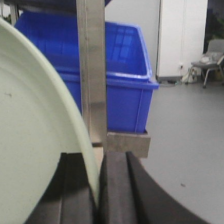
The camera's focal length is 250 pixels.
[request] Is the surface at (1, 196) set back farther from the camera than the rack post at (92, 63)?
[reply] nope
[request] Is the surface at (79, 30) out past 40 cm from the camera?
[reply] yep
